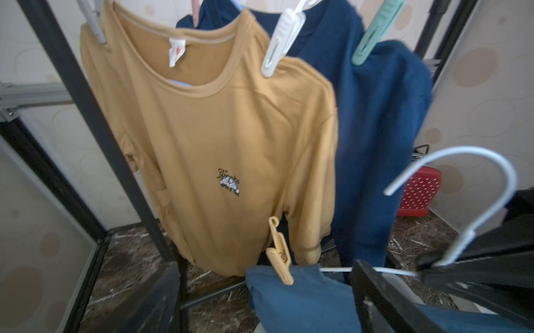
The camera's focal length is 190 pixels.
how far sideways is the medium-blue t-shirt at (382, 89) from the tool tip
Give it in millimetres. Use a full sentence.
With respect to the gripper tips, the lateral displacement of the medium-blue t-shirt at (382, 89) is 120 millimetres to the right.
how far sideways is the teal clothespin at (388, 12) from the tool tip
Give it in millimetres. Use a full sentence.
With respect to the gripper tips, the lateral displacement of the teal clothespin at (388, 12) is 110 millimetres to the right.
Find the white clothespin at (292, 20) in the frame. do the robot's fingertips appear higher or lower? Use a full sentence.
In the frame, the robot's fingertips appear lower than the white clothespin at (292, 20).
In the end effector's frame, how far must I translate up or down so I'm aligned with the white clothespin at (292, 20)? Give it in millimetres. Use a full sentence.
The up/down move of the end effector in its own frame that lines it up with the white clothespin at (292, 20) is 119 millimetres up.
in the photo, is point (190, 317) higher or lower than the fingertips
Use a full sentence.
Point (190, 317) is lower in the photo.
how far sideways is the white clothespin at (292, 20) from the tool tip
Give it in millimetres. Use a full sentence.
With respect to the gripper tips, the lateral displacement of the white clothespin at (292, 20) is 22 millimetres to the right.
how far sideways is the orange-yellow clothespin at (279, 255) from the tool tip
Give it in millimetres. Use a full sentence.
With respect to the gripper tips, the lateral displacement of the orange-yellow clothespin at (279, 255) is 15 millimetres to the right.
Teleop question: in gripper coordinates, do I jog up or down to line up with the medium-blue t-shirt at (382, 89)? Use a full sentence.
In the gripper's own frame, pointing straight at the medium-blue t-shirt at (382, 89) requires the gripper to move up.
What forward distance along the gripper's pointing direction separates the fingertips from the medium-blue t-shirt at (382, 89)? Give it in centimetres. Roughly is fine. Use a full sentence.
The fingertips would draw even with the medium-blue t-shirt at (382, 89) after a forward move of 14 centimetres.
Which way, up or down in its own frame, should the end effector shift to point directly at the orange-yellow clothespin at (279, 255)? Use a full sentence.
To aim directly at the orange-yellow clothespin at (279, 255), the end effector must shift, in its own frame, down.
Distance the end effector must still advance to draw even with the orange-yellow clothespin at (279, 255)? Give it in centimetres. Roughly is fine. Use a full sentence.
The axial distance from the jaws to the orange-yellow clothespin at (279, 255) is 8 centimetres.
